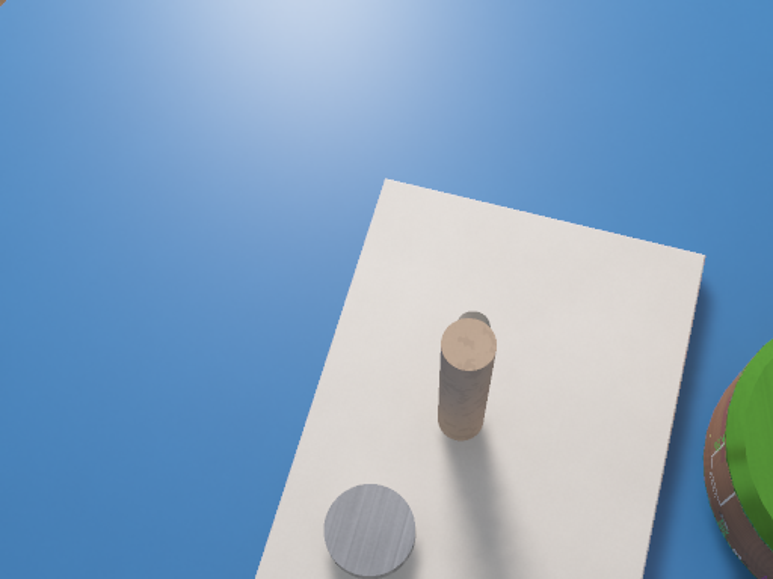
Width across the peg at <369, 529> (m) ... 0.026 m
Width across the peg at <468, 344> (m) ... 0.014 m
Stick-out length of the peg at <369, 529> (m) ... 0.006 m
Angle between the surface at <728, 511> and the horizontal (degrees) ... 90°
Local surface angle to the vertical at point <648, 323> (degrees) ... 90°
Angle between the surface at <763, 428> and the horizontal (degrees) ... 0°
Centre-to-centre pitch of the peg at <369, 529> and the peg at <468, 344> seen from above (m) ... 0.043 m
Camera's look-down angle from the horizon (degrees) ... 67°
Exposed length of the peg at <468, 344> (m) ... 0.065 m
